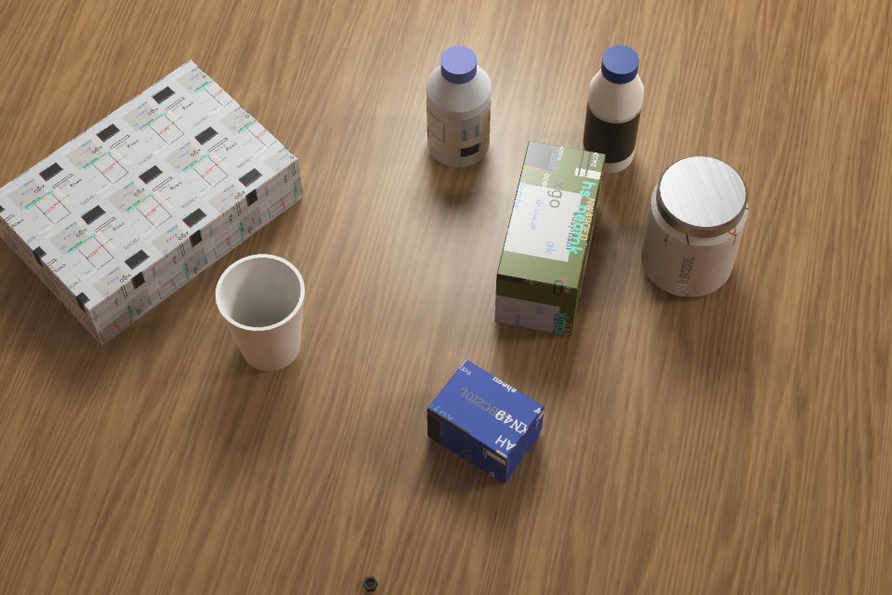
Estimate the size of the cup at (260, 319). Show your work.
True size ≈ 9.6 cm
Endpoints: (260, 255), (260, 369)
Size in the image = 369 − 255 = 114 px
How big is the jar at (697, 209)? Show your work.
True size ≈ 12.0 cm
Endpoints: (674, 294), (712, 158)
Size in the image = √((712 − 674)² + (294 − 158)²) = 141 px
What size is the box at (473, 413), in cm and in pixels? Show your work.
True size ≈ 8.2 cm
Endpoints: (439, 392), (529, 448)
Size in the image = √((529 − 439)² + (448 − 392)²) = 106 px
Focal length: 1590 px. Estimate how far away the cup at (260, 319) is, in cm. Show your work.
Distance from the camera = focal length × true size / size in the image = 1590 × 9.6 / 114 = 133.9 cm
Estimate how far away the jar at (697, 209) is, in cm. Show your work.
Distance from the camera = focal length × true size / size in the image = 1590 × 12.0 / 141 = 135.3 cm
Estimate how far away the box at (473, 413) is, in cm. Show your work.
Distance from the camera = focal length × true size / size in the image = 1590 × 8.2 / 106 = 123.0 cm
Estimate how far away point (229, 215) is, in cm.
131.5
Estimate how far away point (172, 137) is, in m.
1.344
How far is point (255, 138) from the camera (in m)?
1.343
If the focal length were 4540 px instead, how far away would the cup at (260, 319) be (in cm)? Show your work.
Distance from the camera = focal length × true size / size in the image = 4540 × 9.6 / 114 = 382.3 cm
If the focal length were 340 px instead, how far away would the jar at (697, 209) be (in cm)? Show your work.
Distance from the camera = focal length × true size / size in the image = 340 × 12.0 / 141 = 28.9 cm
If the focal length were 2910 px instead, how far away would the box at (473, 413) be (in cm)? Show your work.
Distance from the camera = focal length × true size / size in the image = 2910 × 8.2 / 106 = 225.1 cm
